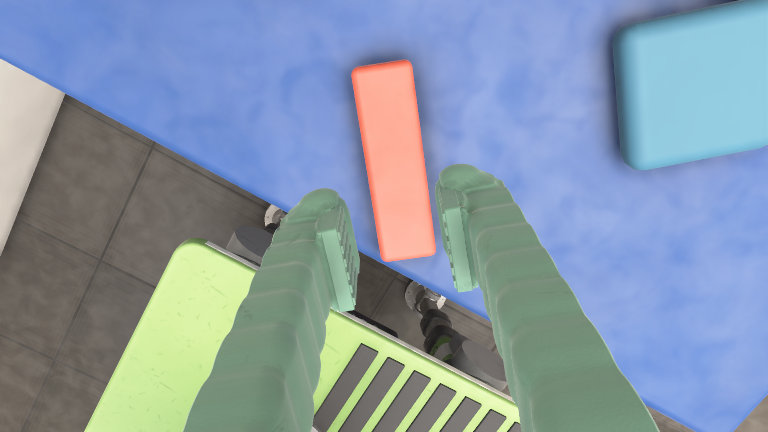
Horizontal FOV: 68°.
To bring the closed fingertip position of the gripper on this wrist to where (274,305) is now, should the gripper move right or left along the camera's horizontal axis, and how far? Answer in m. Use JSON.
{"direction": "left", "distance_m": 0.034}

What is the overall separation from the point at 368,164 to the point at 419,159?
30mm

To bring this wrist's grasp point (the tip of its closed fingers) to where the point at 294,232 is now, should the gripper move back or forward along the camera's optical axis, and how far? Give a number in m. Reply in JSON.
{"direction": "back", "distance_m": 0.026}

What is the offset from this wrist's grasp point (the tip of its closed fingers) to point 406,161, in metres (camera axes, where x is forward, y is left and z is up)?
(0.102, -0.008, 0.037)

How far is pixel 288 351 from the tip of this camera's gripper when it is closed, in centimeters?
10.8

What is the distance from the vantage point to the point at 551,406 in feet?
0.311

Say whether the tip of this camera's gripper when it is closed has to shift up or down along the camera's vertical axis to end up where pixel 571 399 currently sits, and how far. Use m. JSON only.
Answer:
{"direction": "down", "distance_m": 0.026}

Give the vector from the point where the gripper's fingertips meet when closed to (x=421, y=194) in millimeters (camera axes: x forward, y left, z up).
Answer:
(108, -17, 18)

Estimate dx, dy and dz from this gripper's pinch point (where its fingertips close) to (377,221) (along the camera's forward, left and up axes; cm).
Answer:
(11.4, 0.9, 0.2)

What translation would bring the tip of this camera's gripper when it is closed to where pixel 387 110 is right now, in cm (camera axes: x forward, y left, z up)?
(9.3, 0.3, 6.6)

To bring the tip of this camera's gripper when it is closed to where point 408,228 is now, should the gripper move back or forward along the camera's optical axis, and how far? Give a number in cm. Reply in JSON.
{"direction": "forward", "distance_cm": 11.5}

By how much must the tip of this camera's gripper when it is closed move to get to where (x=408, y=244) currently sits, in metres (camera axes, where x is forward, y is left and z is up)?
(0.118, -0.010, -0.013)

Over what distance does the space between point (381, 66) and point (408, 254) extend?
114 millimetres

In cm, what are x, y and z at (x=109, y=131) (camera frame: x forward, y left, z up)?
(120.2, 58.0, 17.9)

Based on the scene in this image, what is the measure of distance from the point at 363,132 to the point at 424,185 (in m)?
0.048

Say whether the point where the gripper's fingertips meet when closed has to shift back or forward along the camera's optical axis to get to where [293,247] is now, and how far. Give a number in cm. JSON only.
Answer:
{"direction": "back", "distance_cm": 4.2}

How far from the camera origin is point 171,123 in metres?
0.347

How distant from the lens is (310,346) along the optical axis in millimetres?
155

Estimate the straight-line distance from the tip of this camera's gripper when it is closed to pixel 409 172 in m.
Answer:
0.109

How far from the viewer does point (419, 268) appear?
1.235ft
